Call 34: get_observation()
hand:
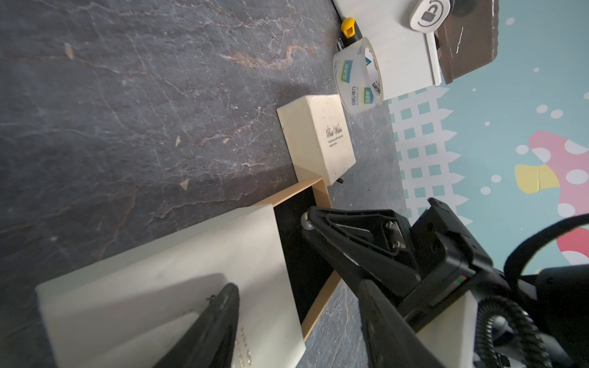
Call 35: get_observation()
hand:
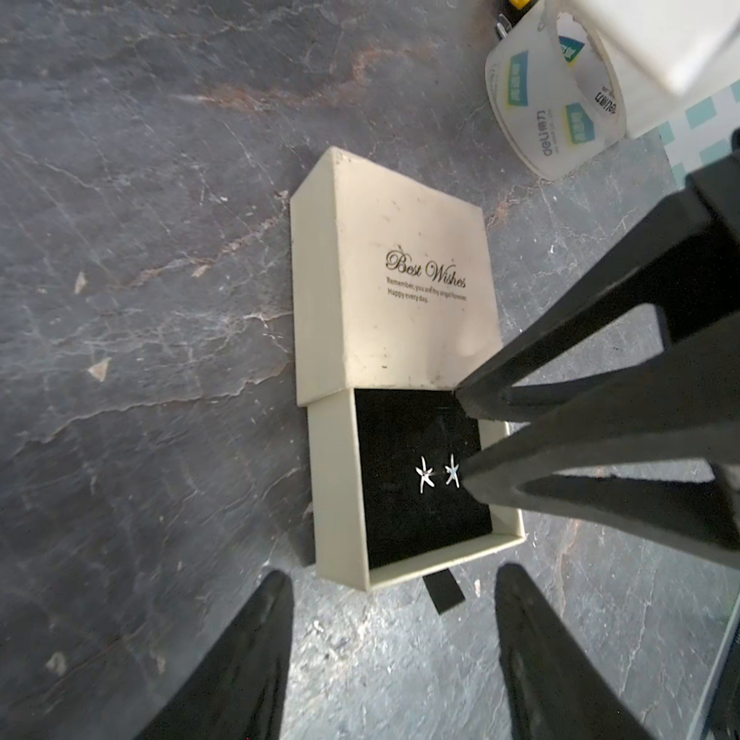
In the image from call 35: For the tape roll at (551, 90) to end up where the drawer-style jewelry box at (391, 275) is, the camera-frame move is 0.102 m to the left, 0.134 m down and 0.121 m back.
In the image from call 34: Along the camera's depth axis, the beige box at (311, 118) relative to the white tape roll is closer.
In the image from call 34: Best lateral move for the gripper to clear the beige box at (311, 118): left.
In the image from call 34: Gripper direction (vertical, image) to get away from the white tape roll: down.
